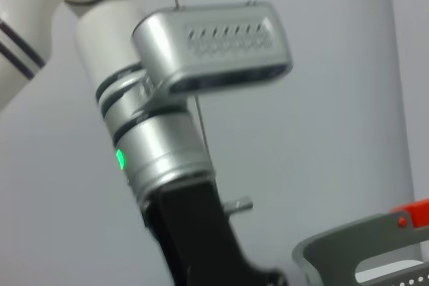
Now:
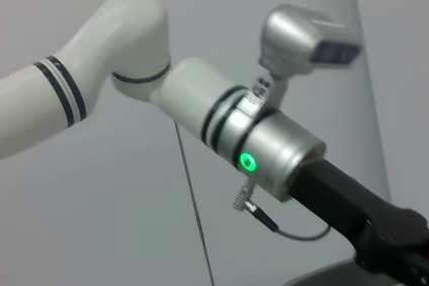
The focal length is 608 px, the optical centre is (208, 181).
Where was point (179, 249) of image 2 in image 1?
hidden
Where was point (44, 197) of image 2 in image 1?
[57, 144]
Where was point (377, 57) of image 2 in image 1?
[403, 5]
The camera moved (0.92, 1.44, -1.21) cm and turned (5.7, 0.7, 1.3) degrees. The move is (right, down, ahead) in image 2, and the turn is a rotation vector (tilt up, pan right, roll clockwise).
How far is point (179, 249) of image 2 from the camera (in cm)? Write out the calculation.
Match in image 1: hidden, so can't triangulate
Depth: about 86.6 cm
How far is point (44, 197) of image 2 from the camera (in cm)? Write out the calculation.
Match in image 1: (57, 144)
Lens distortion: small
With the camera's turn undone = (57, 144) rotated by (-5.7, -0.7, -1.3) degrees = (49, 208)
Disparity in y = 208 - 197 = 11 px
Pixels from centre = 208 - 181 = 27 px
Depth = (focal length * move down - pixels from centre * move ahead) / disparity = (608 * 1.44 - 27 * (-1.21)) / 11 = (875.52 - (-32.67)) / 11 = 908.19 / 11 = 82.6 cm
